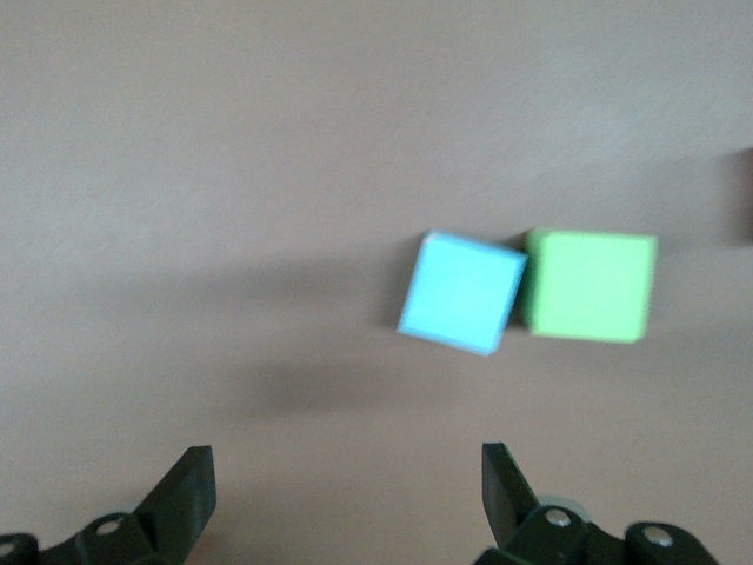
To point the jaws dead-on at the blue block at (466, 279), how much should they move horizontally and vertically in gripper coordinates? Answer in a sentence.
Aligning the claw with the blue block at (466, 279) in gripper coordinates takes 6.3 centimeters to the right and 5.0 centimeters up.

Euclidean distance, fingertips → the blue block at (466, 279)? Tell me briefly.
Approximately 13.8 centimeters.

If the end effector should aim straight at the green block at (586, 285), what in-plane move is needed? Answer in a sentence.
Move the gripper 13.1 centimeters to the right and 4.8 centimeters up.

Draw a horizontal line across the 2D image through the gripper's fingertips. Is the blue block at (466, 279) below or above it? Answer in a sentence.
The blue block at (466, 279) appears above the gripper's fingertips in the 2D image.

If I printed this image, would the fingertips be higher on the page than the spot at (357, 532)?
Yes.

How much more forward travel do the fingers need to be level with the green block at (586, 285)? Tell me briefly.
10.2 centimeters along the approach axis.

